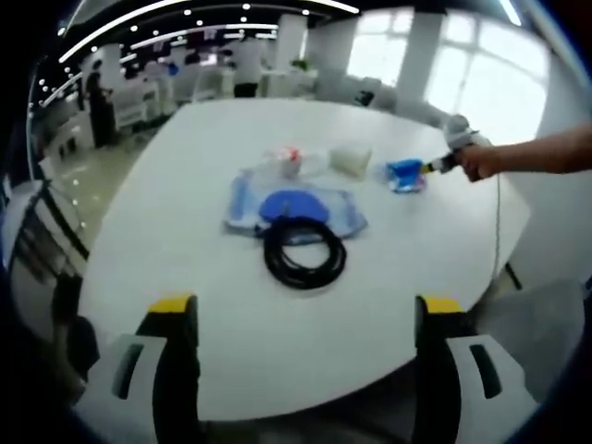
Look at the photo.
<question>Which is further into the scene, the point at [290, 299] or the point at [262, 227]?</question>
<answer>The point at [262, 227]</answer>
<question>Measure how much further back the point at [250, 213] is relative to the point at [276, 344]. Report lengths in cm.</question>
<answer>11.4 centimeters</answer>
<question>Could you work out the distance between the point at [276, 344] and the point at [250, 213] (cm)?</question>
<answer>18.8 centimeters</answer>
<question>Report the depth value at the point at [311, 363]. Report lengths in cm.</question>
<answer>16.3 centimeters</answer>
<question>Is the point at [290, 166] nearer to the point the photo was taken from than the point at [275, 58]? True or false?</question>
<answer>True</answer>
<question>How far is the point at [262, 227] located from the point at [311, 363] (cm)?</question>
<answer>18.8 centimeters</answer>
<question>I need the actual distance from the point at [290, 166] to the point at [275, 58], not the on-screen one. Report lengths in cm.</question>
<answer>533.0 centimeters</answer>
